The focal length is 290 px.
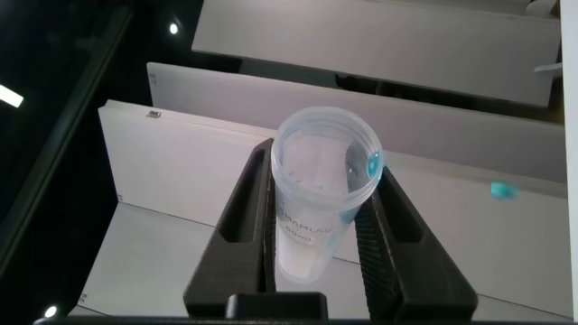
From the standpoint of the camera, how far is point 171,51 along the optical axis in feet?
8.939

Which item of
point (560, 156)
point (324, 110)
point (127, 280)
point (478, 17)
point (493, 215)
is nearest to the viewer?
point (324, 110)

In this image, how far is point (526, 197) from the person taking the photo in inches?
30.45

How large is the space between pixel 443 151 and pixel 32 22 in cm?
281.8

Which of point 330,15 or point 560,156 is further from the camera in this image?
point 330,15

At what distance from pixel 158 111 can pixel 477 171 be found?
1.016 meters

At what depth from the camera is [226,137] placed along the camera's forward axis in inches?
37.02

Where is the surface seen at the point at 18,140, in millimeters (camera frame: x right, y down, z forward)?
(-2004, -160, 2186)

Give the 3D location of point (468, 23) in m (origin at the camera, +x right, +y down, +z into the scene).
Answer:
(0.877, -0.658, 1.375)

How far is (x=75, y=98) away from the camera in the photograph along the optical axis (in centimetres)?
238.3

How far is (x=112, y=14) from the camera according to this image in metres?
2.600

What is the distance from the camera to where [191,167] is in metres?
1.044

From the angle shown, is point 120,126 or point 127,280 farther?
point 127,280

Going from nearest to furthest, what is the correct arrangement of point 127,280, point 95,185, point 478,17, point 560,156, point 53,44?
point 560,156 → point 127,280 → point 478,17 → point 53,44 → point 95,185

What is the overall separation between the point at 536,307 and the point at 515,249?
242 millimetres

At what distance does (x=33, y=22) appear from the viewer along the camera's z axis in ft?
6.986

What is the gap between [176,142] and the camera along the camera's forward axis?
39.50 inches

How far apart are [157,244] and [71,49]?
216.6 cm

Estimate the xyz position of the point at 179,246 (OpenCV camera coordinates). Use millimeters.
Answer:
(-416, 340, 1159)

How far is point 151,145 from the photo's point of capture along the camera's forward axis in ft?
3.423

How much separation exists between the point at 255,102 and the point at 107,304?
3.234 ft

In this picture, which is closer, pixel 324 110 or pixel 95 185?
pixel 324 110

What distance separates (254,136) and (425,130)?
23.61 inches
